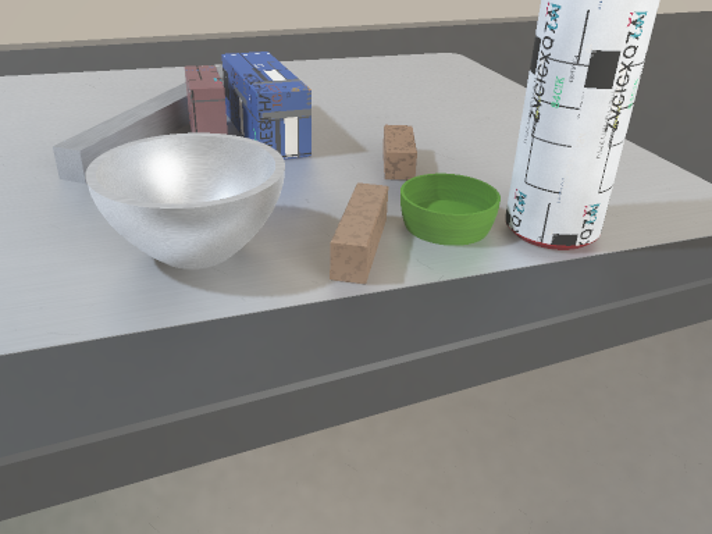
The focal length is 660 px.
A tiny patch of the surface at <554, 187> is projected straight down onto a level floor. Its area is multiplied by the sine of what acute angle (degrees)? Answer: 0
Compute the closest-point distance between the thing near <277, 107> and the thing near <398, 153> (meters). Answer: 0.05
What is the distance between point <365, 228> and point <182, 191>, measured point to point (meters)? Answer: 0.11
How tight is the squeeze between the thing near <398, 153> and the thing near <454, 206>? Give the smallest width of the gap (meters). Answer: 0.04
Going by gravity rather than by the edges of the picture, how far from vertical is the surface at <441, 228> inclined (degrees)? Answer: 10
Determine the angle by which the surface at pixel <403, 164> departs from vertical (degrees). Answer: 0
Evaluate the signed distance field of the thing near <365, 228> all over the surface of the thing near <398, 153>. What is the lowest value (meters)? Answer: 0.06
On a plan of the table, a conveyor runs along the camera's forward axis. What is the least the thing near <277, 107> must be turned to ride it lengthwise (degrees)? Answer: 23
